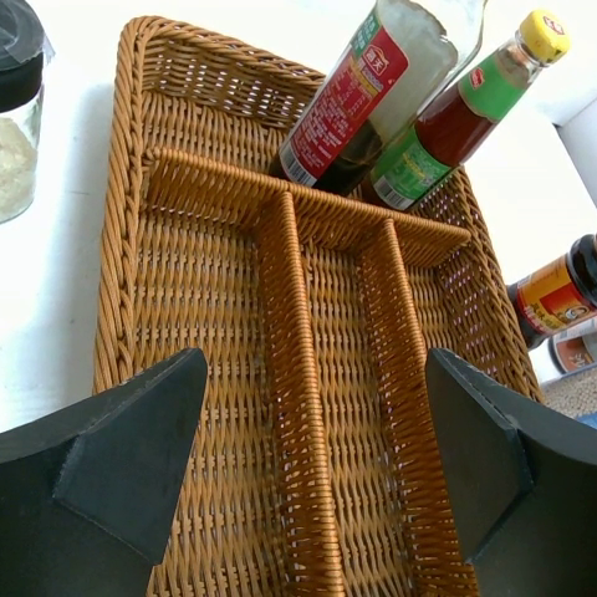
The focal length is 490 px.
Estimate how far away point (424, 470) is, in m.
0.30
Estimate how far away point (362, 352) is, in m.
0.35
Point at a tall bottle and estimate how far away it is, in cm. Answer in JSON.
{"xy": [411, 46], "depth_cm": 26.5}
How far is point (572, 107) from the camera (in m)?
0.80
